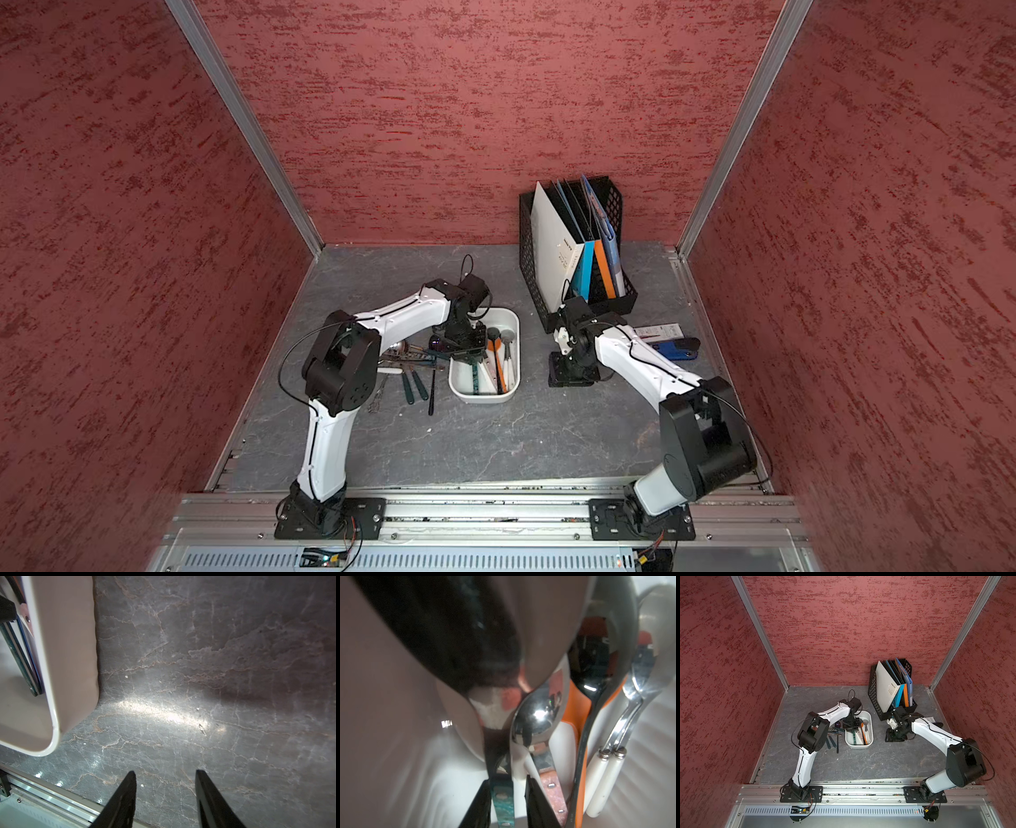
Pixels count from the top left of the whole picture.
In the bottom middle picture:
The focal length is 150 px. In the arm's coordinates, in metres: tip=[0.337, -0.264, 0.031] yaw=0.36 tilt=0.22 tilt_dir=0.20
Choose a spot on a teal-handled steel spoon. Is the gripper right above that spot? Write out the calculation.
Teal-handled steel spoon: at (502, 802)
Where the gripper would land: (510, 786)
Offset right in the picture ≈ -0.006 m
Offset up in the picture ≈ -0.003 m
Picture right, in the arm's axes = (cos(yaw), sin(yaw)) = (cos(0.36), sin(0.36)) = (0.936, 0.352)
Picture up, in the arm's axes = (-sin(yaw), cos(yaw)) = (-0.352, 0.936)
Move = offset right × picture right + offset up × picture up = -0.006 × (0.936, 0.352) + (-0.003) × (-0.352, 0.936) = (-0.005, -0.005) m
New position = tip + move = (0.337, -0.264) + (-0.005, -0.005) = (0.332, -0.269) m
Length of the move = √((-0.005)² + (-0.005)²) = 0.007 m
Lined up (within 0.02 m)? 0.007 < 0.02, so yes
